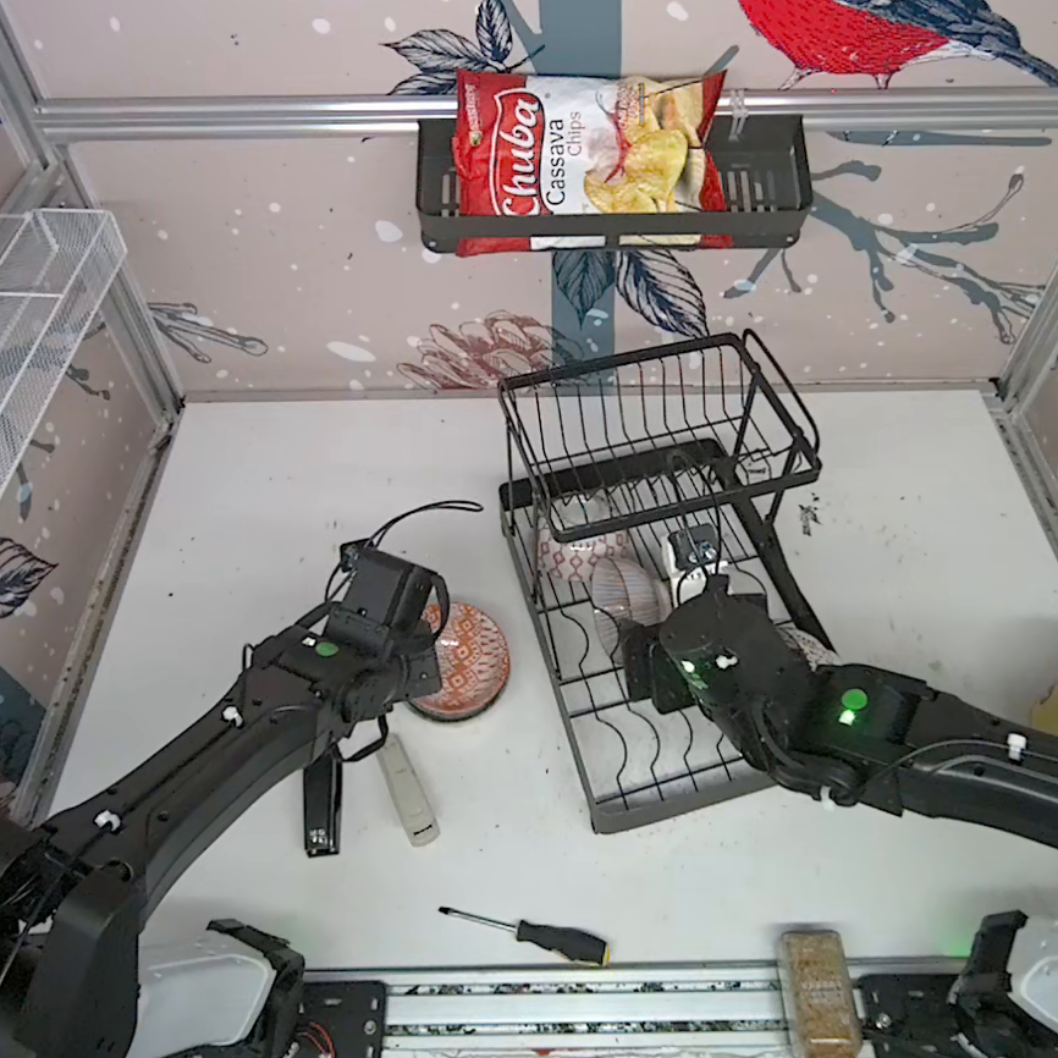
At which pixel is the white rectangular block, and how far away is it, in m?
(418, 814), 0.831 m
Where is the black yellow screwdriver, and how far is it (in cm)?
(589, 949), 77.4 cm
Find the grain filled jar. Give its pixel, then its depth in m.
(819, 1010), 0.713 m
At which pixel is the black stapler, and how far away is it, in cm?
(319, 775), 84.5 cm
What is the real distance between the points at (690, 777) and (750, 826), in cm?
7.3
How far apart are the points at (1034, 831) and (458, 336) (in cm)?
90.5
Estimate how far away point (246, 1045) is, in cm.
63.0
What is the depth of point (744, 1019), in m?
0.763
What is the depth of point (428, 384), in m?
1.269
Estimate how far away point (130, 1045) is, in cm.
45.3
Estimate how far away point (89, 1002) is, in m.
0.409
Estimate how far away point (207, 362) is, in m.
1.238
